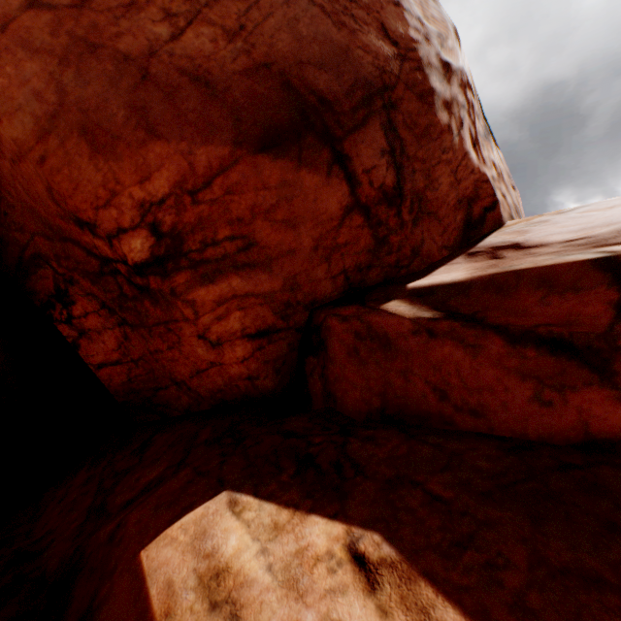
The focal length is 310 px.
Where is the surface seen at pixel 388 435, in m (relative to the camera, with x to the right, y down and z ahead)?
(0.98, 1.57, 3.91)

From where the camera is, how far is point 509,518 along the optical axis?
8.79 ft

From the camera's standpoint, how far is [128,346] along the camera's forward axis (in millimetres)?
6062

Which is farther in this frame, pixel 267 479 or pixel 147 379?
pixel 147 379

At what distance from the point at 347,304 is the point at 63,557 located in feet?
16.8

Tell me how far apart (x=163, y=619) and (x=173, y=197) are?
4673 millimetres

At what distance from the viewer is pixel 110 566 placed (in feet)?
10.9

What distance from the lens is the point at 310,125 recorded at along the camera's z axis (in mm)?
4668

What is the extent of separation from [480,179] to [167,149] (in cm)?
621

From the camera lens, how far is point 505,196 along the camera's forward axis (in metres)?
7.50

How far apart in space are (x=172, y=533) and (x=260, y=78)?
5.99 meters

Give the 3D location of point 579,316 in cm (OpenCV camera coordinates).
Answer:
(316, 7, 364)

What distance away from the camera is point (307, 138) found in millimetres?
4660

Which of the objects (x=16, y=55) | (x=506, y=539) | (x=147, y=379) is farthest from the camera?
(x=147, y=379)

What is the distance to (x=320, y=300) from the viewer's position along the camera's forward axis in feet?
19.4

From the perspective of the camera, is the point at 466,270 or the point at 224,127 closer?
the point at 224,127

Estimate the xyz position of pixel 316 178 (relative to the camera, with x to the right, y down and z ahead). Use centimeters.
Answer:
(10, -209, 490)

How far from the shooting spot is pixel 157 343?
5.93 m

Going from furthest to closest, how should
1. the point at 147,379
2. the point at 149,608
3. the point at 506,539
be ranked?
the point at 147,379, the point at 149,608, the point at 506,539

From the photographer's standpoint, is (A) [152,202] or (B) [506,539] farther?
(A) [152,202]

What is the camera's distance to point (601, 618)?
6.69 feet

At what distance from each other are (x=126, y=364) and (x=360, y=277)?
4.96 m

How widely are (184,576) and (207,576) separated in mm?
232
